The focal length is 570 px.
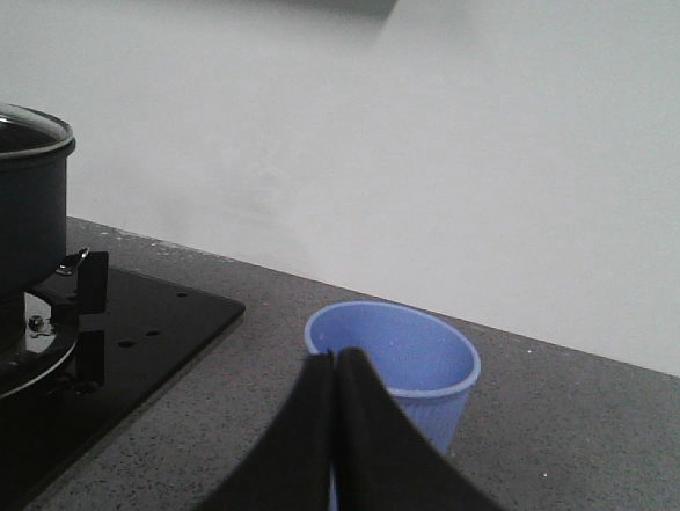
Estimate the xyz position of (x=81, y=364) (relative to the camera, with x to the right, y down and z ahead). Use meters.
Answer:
(-0.170, 0.071, 0.377)

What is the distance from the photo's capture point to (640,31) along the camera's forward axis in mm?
433

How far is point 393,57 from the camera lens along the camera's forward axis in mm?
489

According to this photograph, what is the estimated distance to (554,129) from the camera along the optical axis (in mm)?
471

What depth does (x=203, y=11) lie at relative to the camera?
1.717ft

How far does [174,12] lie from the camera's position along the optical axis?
1.744 ft

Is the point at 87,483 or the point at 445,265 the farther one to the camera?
the point at 445,265

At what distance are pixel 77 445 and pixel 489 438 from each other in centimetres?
25.2

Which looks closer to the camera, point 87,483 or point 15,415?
point 87,483

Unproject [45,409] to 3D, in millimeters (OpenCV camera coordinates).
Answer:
(-170, 89, 333)

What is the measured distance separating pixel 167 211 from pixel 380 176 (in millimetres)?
235

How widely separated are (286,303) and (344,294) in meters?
0.06

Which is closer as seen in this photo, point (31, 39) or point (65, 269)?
point (65, 269)

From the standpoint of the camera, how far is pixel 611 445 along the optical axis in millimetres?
399

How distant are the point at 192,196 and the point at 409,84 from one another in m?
0.25

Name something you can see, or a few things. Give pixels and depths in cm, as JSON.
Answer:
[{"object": "light blue cup", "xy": [410, 351], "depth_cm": 29.4}]

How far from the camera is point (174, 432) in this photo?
0.34 metres

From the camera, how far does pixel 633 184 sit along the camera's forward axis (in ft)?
1.53
